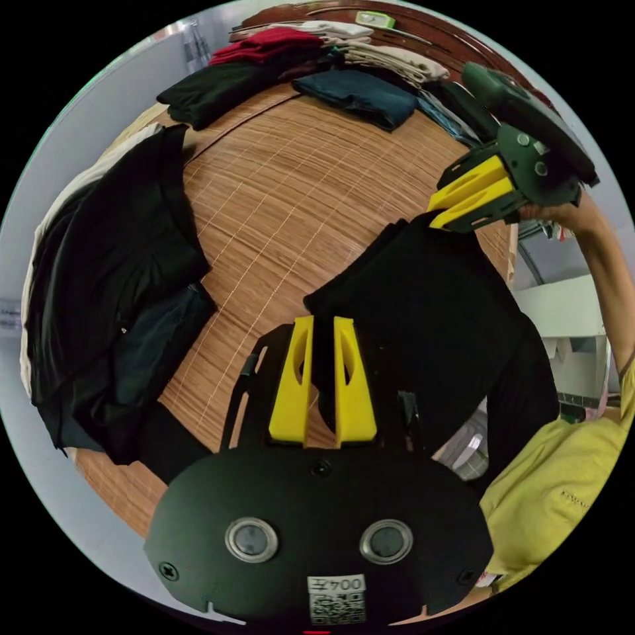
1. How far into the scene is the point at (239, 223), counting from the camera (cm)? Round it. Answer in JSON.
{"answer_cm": 32}
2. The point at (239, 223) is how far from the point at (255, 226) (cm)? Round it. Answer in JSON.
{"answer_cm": 4}
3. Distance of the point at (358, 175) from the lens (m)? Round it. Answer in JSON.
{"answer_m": 0.35}
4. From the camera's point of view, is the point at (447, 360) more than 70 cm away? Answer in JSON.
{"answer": false}
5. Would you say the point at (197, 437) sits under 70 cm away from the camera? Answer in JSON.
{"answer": true}
